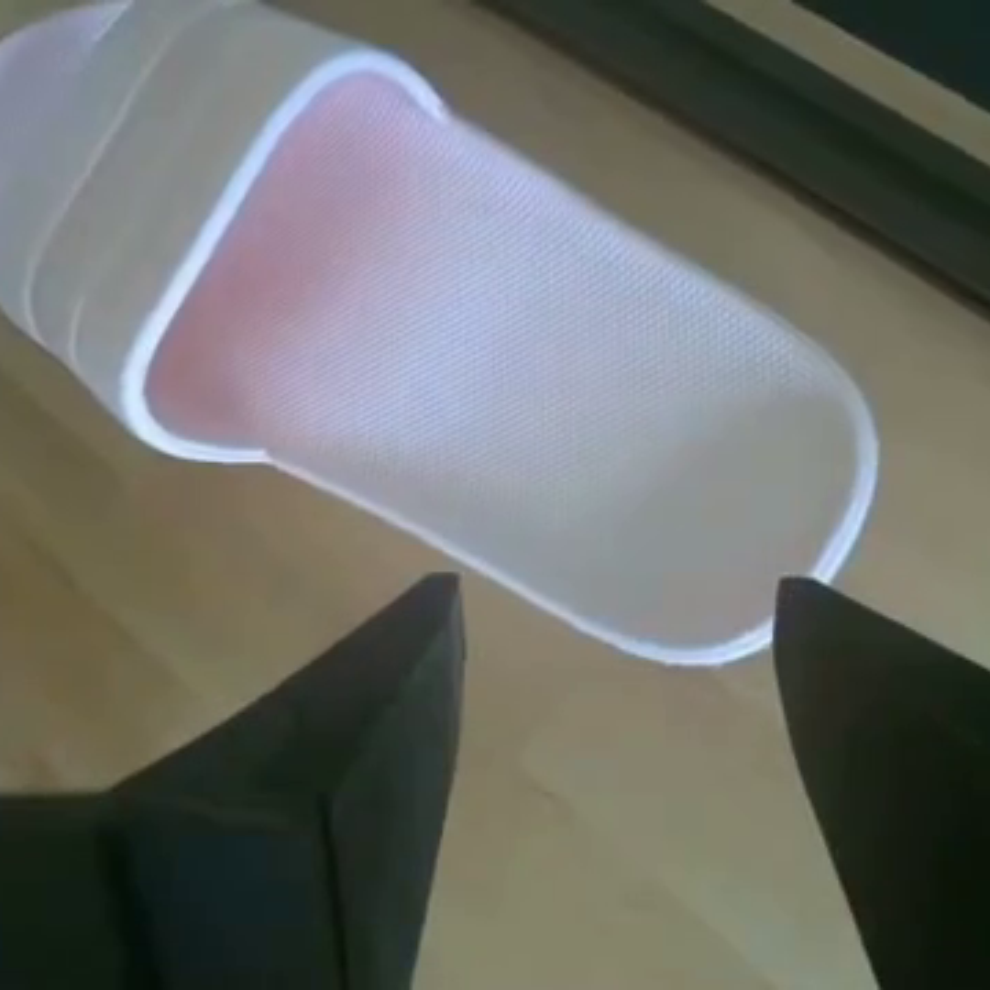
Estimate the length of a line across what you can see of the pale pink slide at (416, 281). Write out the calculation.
Actual size ~ 8.6 cm
Endpoints: (327, 489), (481, 132)
Size in the image = sqrt((481 - 327)**2 + (489 - 132)**2) = 389 px
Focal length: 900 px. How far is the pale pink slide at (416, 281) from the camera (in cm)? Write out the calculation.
Depth = focal length * actual size / size in the image = 900 * 8.6 / 389 = 19.9 cm
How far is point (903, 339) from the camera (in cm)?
18.9
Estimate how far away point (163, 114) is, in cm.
17.9
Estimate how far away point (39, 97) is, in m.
0.20
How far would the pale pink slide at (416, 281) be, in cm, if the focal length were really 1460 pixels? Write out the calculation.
Depth = focal length * actual size / size in the image = 1460 * 8.6 / 389 = 32.3 cm
